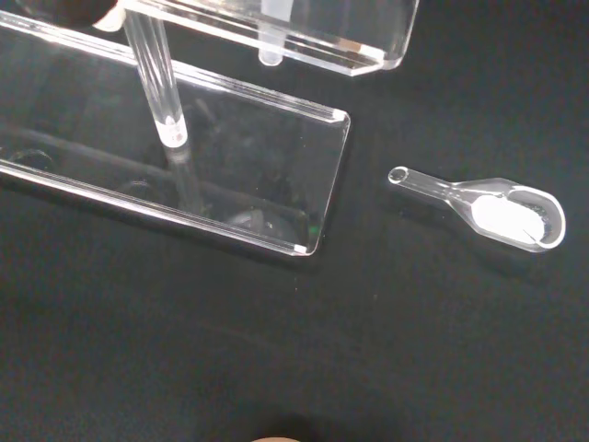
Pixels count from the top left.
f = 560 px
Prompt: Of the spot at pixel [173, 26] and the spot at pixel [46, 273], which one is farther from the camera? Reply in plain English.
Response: Looking at the spot at pixel [46, 273] and the spot at pixel [173, 26], the one further back is the spot at pixel [173, 26].

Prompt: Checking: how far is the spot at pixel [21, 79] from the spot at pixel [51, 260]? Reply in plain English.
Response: Straight-line distance, the spot at pixel [21, 79] to the spot at pixel [51, 260]: 115 mm.

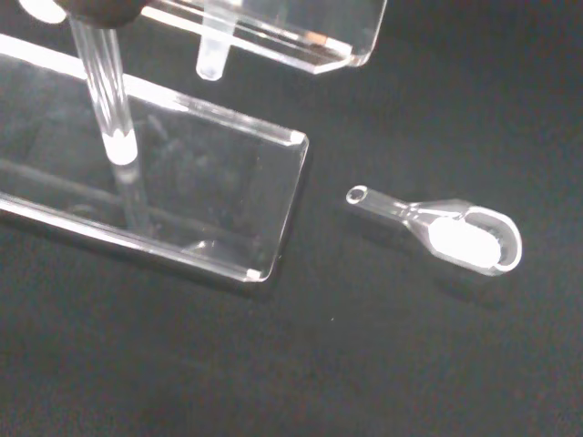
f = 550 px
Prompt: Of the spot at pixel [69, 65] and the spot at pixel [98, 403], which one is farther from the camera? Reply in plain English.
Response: Looking at the spot at pixel [98, 403] and the spot at pixel [69, 65], the one further back is the spot at pixel [69, 65].

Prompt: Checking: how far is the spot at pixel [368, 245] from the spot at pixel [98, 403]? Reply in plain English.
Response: Straight-line distance, the spot at pixel [368, 245] to the spot at pixel [98, 403]: 167 mm.

